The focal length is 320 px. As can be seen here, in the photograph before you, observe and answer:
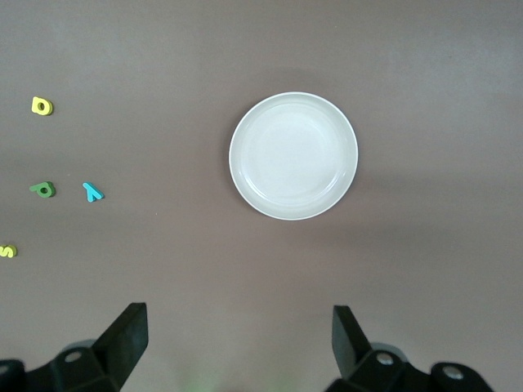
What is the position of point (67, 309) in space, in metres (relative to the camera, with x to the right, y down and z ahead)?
(-0.362, 0.208, 0.579)

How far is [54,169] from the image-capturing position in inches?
19.92

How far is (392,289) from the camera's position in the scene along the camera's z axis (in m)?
0.573

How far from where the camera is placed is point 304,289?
0.572 meters

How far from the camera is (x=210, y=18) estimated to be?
449 mm

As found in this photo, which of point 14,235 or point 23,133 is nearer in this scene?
point 23,133

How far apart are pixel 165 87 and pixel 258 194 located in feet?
0.709

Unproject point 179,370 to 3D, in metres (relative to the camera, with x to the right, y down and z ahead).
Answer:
(-0.165, 0.344, 0.620)

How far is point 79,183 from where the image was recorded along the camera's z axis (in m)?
0.513

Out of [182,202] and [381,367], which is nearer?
[381,367]

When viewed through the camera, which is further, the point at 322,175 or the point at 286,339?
the point at 286,339

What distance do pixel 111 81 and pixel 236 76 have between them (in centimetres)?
18.8

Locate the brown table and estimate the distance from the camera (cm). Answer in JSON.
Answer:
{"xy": [425, 261], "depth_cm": 55.8}

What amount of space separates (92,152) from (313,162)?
351 mm

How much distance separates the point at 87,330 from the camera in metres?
0.591

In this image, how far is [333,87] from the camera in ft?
1.571

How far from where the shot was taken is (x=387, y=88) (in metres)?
0.480

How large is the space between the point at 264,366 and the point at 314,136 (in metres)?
0.452
